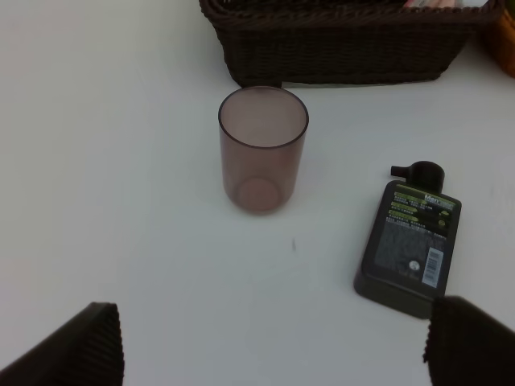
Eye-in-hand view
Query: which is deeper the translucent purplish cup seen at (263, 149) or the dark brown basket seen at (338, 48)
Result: Between the translucent purplish cup seen at (263, 149) and the dark brown basket seen at (338, 48), the more distant from the lens is the dark brown basket.
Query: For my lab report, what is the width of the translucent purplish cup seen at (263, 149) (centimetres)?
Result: The width across the translucent purplish cup seen at (263, 149) works out to 6.5 cm.
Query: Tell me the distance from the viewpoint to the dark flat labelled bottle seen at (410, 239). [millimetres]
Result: From where the picture was taken, the dark flat labelled bottle seen at (410, 239) is about 389 mm away.
